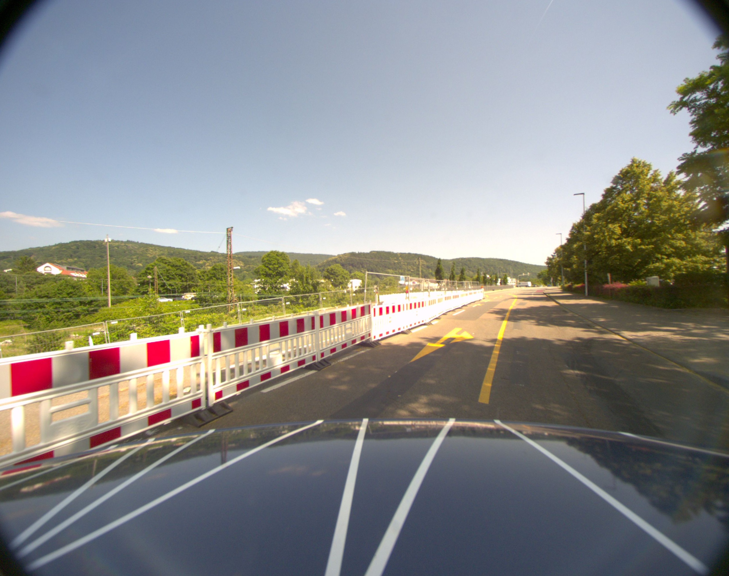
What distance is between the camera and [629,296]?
1608 centimetres

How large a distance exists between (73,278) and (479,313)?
97.4 meters

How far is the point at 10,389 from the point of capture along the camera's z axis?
187 centimetres

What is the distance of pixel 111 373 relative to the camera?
2.33 m

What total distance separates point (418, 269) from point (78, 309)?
283ft

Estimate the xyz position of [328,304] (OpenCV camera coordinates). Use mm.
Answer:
(-4295, 1577, 29327)

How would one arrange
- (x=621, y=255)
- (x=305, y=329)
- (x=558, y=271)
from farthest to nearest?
(x=558, y=271), (x=621, y=255), (x=305, y=329)

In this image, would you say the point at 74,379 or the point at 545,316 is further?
the point at 545,316

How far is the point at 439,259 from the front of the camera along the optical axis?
4085 centimetres

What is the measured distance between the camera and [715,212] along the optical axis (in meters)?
11.7

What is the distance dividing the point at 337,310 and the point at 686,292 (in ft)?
70.3

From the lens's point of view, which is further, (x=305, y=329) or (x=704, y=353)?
(x=704, y=353)

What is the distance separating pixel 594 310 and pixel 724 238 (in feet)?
18.7

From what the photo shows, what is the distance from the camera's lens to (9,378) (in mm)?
11787

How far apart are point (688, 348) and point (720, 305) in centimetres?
859

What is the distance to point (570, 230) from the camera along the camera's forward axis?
35453mm

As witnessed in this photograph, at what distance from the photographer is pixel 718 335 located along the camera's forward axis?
7.39 meters

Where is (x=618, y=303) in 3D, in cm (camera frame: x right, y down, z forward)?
(1716, 83, 1740)

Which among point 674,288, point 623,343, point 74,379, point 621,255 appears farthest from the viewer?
point 621,255

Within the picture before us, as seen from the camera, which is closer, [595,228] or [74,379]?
[74,379]

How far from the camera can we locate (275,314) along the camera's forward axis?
25.4m

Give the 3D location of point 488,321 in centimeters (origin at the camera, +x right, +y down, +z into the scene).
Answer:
(575, 143, 1197)

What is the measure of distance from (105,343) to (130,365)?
21.6 m
